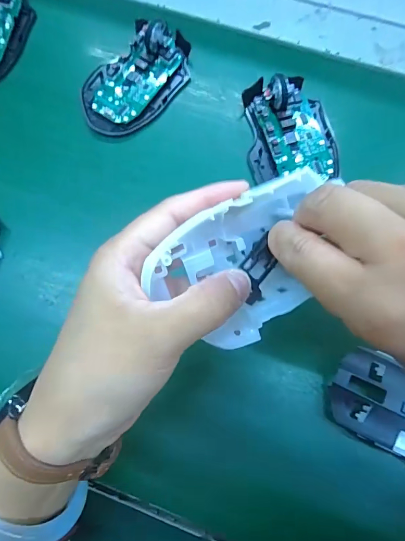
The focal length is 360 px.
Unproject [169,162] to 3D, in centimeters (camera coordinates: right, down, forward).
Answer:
(-3.0, -9.9, 32.8)

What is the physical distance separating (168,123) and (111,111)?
2.01 inches

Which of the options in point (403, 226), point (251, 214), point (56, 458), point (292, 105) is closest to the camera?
point (403, 226)

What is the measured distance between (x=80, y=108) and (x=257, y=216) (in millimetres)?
218

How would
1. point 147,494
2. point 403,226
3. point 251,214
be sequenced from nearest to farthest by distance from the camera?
point 403,226 < point 251,214 < point 147,494

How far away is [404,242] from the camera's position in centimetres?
11.1

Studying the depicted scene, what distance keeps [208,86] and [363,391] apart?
28.6 cm

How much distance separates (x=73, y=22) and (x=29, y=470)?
382 mm

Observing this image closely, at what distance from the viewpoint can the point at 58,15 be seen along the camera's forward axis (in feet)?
1.14

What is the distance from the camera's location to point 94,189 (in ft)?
1.04

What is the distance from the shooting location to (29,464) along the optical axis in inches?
5.81

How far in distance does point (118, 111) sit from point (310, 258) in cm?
25.1

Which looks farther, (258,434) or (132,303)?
(258,434)

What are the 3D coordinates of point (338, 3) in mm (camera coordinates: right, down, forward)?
(130, -255, 343)

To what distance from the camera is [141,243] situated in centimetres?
17.0

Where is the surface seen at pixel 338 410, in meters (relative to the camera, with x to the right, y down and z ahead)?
(0.093, 0.096, 0.246)

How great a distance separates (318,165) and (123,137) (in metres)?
0.17

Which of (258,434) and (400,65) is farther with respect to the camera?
(400,65)

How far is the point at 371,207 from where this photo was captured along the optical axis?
0.12 metres

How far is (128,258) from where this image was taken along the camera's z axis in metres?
0.17

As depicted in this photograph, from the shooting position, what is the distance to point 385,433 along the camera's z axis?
8.99 inches

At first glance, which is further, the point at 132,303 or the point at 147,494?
the point at 147,494

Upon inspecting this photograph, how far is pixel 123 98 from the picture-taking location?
12.44 inches
